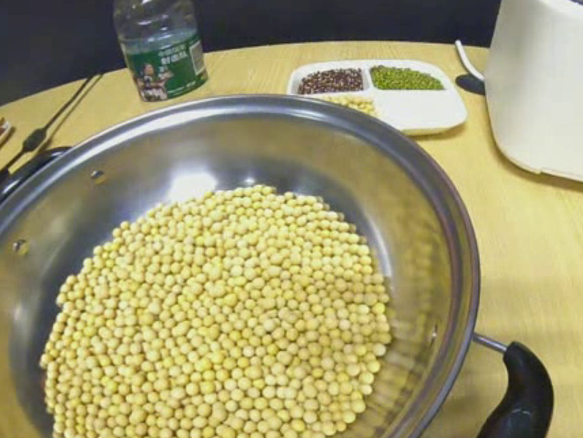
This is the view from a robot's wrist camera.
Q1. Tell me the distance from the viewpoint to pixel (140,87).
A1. approximately 14 in

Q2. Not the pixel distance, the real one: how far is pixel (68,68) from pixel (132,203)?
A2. approximately 23 in

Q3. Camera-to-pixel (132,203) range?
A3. approximately 11 in

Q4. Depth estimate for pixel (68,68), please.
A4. approximately 27 in

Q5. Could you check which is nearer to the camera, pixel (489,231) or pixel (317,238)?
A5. pixel (317,238)

